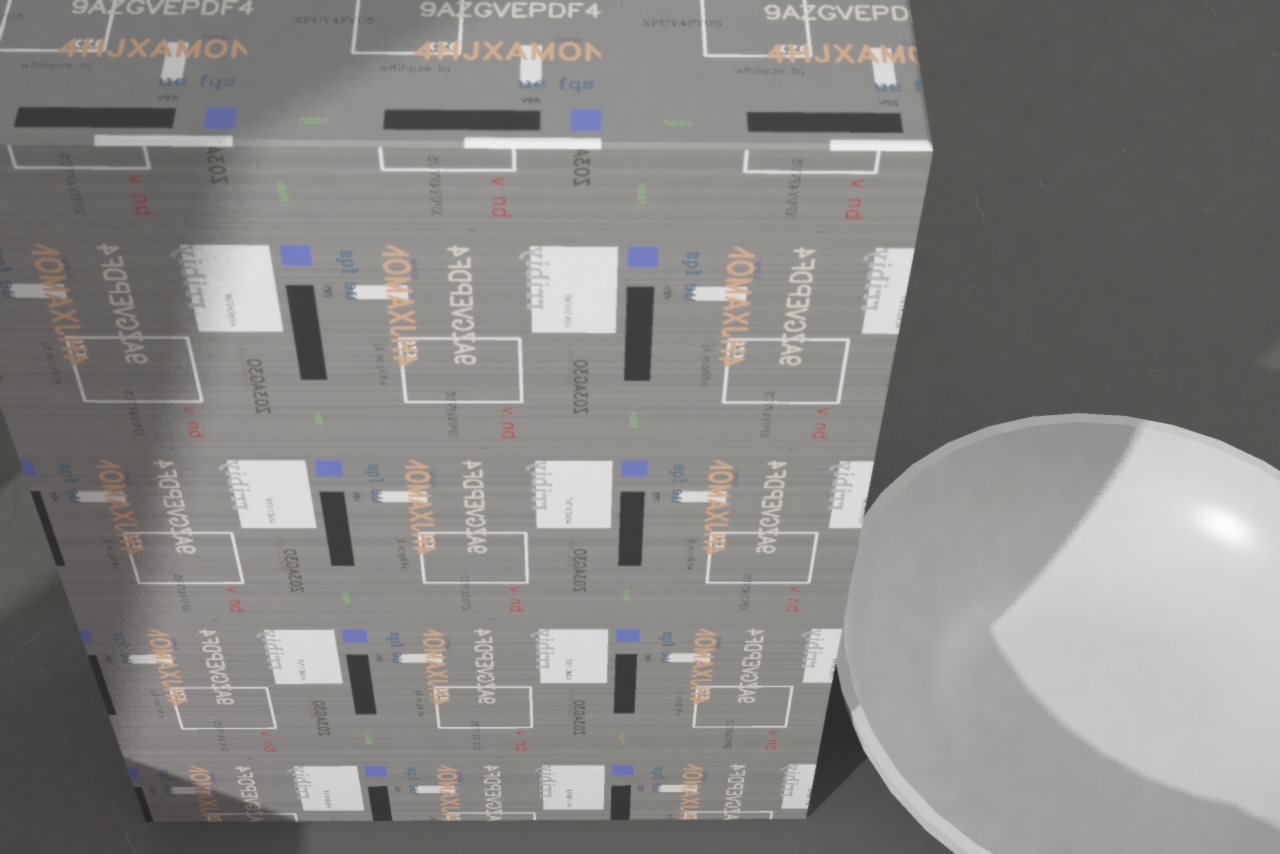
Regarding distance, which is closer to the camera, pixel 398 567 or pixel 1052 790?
pixel 398 567

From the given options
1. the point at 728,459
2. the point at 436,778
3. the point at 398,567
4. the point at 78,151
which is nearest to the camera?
the point at 78,151

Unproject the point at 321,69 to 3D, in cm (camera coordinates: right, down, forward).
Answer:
(-5.2, -5.9, 32.6)

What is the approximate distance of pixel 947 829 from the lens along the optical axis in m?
0.45

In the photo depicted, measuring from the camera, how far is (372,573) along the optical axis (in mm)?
408

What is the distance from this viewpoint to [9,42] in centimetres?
32.9

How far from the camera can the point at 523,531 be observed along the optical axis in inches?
15.65

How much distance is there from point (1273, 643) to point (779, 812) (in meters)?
0.14

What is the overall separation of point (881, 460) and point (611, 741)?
0.14 m

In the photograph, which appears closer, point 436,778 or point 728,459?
point 728,459

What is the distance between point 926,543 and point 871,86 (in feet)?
0.72

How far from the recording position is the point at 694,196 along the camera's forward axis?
32.6cm

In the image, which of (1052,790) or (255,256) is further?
(1052,790)

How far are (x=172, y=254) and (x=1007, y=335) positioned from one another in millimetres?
324

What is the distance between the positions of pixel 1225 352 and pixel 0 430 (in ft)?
1.18

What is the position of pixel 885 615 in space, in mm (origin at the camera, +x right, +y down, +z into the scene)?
(63, 49, 513)

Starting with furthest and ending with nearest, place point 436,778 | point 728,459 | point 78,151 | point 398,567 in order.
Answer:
1. point 436,778
2. point 398,567
3. point 728,459
4. point 78,151

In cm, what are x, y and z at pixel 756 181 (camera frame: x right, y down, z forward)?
(1.9, -4.0, 32.4)

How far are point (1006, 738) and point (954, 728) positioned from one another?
13mm

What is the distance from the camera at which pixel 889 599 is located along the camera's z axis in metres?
0.52

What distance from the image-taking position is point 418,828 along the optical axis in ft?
1.61

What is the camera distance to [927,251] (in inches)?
24.38

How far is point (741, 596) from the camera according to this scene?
41.7 centimetres
